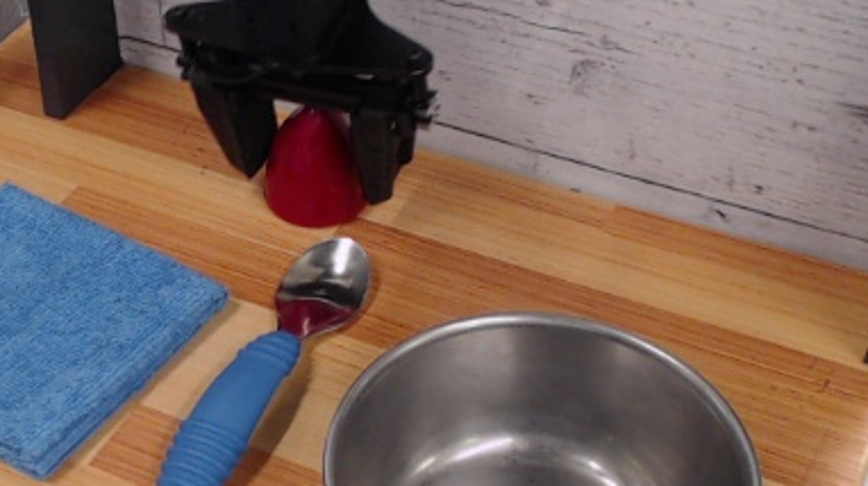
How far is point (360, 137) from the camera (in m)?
0.49
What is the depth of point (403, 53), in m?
0.47
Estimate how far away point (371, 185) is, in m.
0.51
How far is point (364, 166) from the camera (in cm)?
49.9
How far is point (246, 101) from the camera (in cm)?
52.2
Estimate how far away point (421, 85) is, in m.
0.47
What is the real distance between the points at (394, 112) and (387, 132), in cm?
0.7
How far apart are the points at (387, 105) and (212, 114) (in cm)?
7.4
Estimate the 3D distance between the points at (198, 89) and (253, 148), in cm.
4.0
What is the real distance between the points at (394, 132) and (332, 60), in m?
0.03
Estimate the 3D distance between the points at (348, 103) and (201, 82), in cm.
5.5
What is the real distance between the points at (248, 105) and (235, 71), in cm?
2.2
